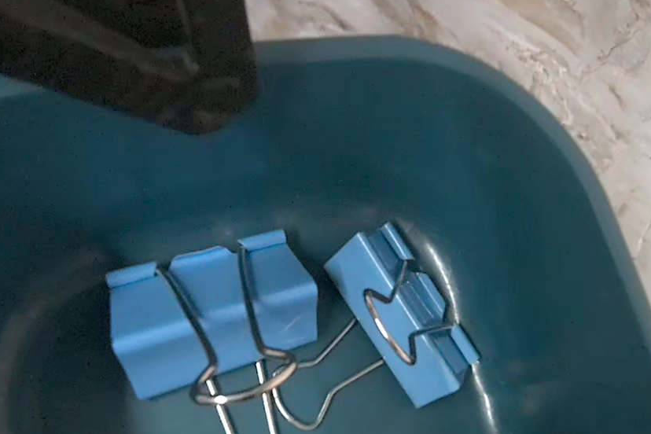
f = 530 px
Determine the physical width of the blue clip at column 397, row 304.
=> Probably around 2.7 centimetres.
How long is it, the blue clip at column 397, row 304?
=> around 5.1 centimetres
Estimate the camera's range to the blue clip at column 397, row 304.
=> Maybe 15.4 centimetres.
